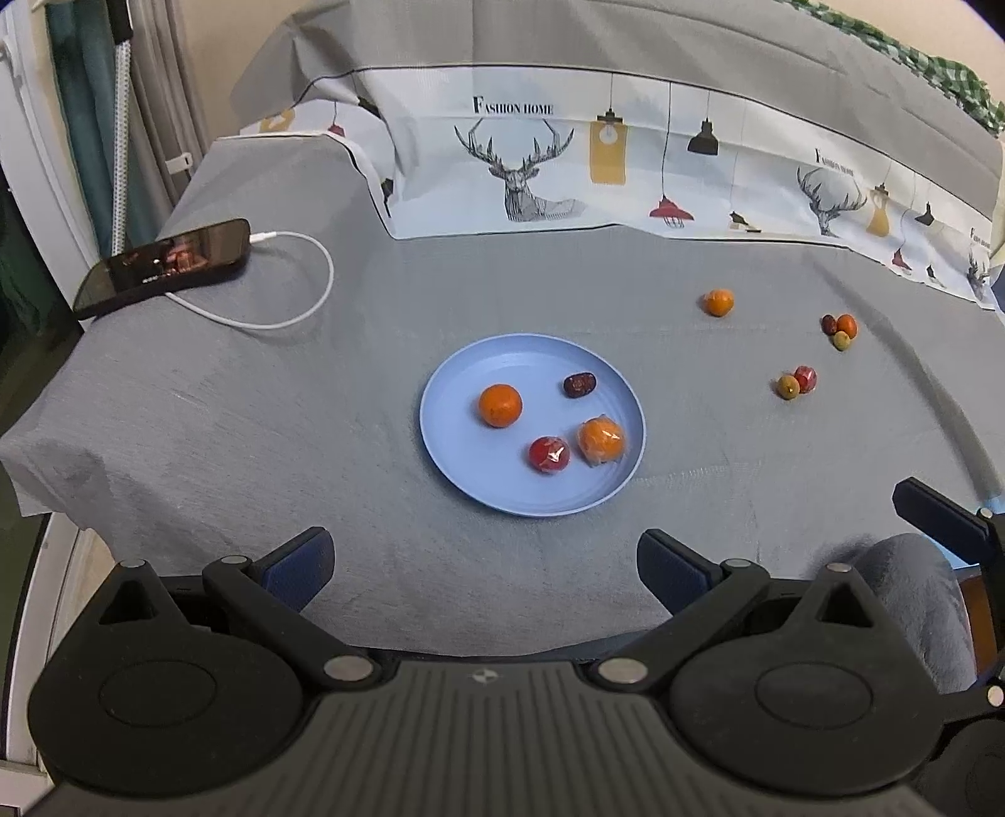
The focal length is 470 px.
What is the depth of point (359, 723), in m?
0.048
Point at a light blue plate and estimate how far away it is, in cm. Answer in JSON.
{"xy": [465, 478], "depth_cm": 38.3}
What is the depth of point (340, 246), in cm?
44.4
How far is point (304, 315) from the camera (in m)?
0.313
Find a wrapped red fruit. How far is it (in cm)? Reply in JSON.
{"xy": [548, 454], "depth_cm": 37.9}
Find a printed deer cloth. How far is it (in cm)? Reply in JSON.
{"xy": [566, 164], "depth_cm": 66.7}
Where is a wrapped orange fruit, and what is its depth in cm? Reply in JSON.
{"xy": [602, 440], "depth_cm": 38.2}
